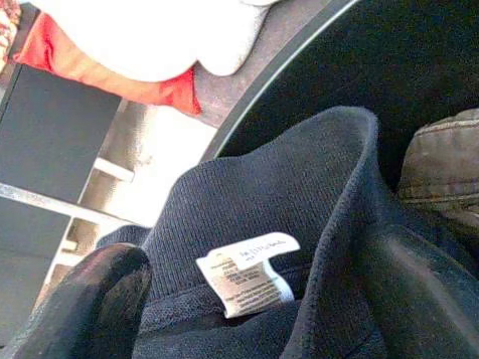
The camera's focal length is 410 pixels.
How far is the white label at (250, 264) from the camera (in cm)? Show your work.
Physical size ≈ 2.4 cm
Edge pixels: (243, 240), (263, 307)
Size in pixels = √((263 − 243)² + (307 − 240)²) = 70 px
Distance from the camera = focal length × physical size / size in pixels = 410 × 2.4 / 70 = 14.1 cm
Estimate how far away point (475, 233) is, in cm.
21.5
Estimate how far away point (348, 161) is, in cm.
13.9
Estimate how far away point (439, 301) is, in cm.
7.0
